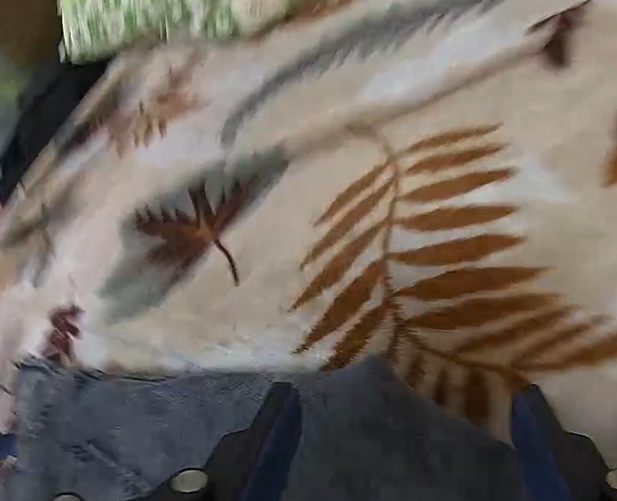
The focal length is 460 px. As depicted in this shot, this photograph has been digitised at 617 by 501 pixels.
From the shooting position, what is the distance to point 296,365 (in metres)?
0.195

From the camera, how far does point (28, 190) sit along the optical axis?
1.720 ft

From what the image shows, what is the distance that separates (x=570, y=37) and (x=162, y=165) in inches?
11.92

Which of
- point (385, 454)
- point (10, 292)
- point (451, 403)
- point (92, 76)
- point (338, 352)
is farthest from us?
point (92, 76)

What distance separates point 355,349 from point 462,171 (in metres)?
0.094

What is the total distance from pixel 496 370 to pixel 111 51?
0.576 m

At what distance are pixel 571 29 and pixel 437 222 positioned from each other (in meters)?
0.138

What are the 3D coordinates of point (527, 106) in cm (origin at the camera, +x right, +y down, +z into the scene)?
(10.3, -7.2, 19.6)

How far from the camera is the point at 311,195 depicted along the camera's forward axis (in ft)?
0.795

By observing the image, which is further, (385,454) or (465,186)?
(465,186)

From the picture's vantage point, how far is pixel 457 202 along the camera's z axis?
19.3 cm

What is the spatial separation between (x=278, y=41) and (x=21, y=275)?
14.20 inches

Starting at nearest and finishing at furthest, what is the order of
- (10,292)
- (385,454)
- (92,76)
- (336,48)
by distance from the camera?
(385,454)
(336,48)
(10,292)
(92,76)

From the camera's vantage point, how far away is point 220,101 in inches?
14.06

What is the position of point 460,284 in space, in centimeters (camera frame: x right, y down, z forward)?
(6.0, 1.4, 17.4)

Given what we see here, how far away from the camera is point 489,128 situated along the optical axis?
202 millimetres

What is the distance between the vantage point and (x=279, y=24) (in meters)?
0.381

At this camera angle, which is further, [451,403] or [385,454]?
[451,403]

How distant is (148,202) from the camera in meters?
0.335

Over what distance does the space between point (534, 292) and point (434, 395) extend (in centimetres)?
5.4

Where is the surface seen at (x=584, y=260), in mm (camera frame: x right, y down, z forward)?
(103, 3, 149)

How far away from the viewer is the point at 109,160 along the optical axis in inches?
16.35

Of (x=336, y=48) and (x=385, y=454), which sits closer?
(x=385, y=454)
